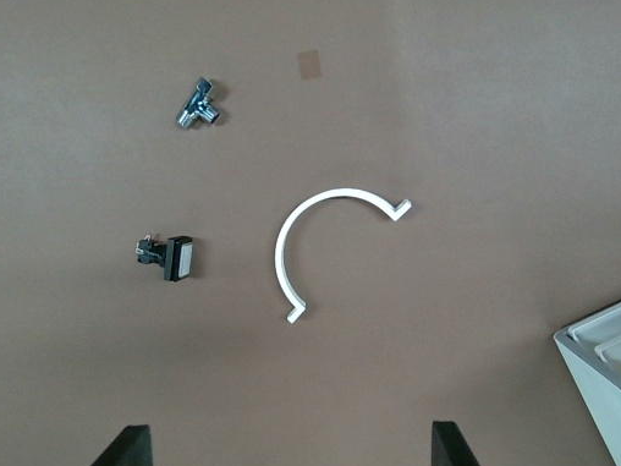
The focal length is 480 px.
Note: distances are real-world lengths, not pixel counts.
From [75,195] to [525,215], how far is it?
0.531 m

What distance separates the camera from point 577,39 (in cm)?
51.8

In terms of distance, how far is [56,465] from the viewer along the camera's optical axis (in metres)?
0.616

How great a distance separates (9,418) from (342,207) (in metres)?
0.511

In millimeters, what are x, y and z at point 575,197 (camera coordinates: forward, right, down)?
(538, 306, -41)

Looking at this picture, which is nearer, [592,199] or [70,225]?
[592,199]

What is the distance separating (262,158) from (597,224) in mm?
397

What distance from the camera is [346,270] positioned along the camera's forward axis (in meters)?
0.564

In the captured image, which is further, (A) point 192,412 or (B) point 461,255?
(A) point 192,412

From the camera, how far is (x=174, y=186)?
56.4cm

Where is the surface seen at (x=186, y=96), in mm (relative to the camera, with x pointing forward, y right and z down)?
(550, -141, -156)

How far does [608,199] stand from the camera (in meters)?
0.536

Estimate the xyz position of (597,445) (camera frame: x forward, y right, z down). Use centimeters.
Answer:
(57.2, 36.2, 26.9)

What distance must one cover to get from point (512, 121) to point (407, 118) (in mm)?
119

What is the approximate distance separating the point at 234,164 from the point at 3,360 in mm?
390

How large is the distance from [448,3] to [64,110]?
451 millimetres

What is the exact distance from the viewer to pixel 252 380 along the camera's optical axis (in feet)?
1.924

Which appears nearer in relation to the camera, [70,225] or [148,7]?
[148,7]

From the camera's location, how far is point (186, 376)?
59.1 centimetres

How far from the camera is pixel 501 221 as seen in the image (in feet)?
1.793

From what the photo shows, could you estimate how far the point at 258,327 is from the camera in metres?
0.578
